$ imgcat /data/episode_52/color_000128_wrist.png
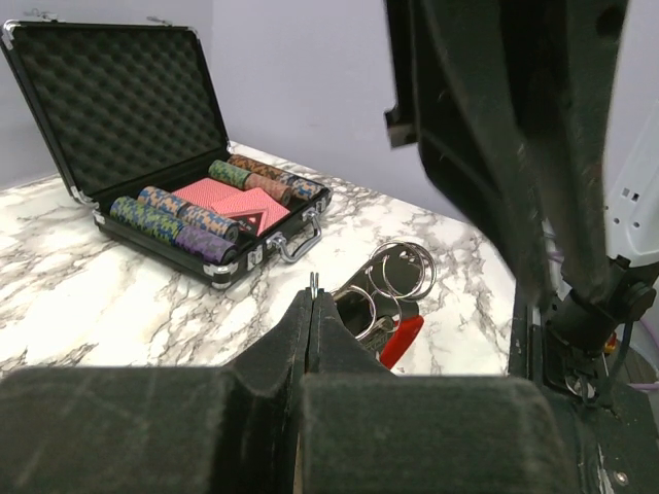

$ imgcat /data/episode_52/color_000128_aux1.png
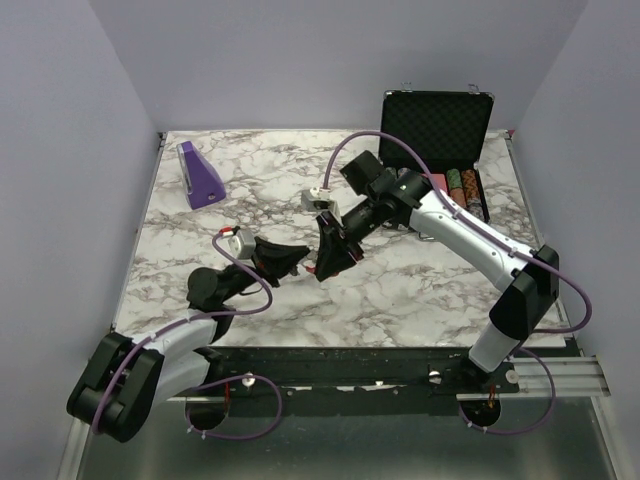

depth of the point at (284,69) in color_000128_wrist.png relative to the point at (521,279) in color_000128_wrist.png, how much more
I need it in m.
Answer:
0.67
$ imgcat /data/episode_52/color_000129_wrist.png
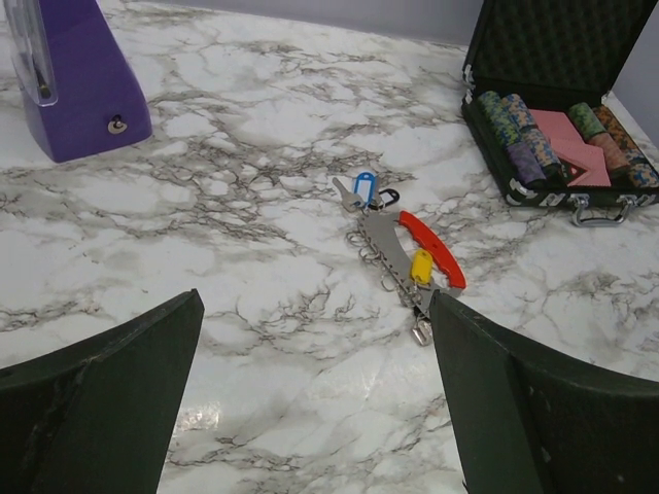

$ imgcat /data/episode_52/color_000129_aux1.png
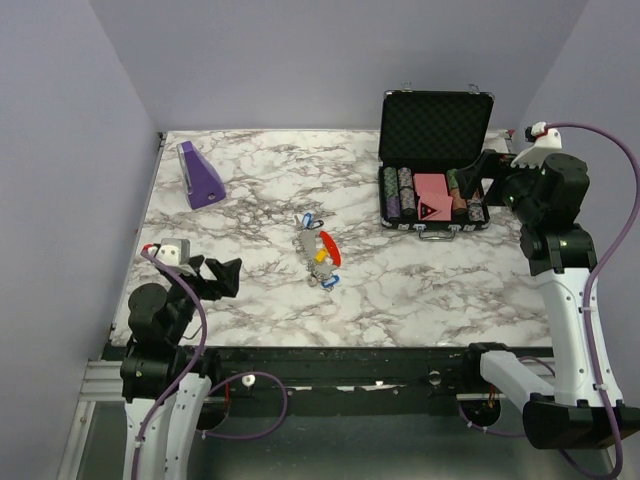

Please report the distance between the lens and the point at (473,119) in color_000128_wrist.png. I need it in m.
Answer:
0.12
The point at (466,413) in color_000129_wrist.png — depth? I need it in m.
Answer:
0.11
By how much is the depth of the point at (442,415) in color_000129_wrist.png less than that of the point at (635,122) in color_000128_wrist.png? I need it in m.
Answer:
0.24
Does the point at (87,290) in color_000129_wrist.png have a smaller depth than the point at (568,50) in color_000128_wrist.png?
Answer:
Nope
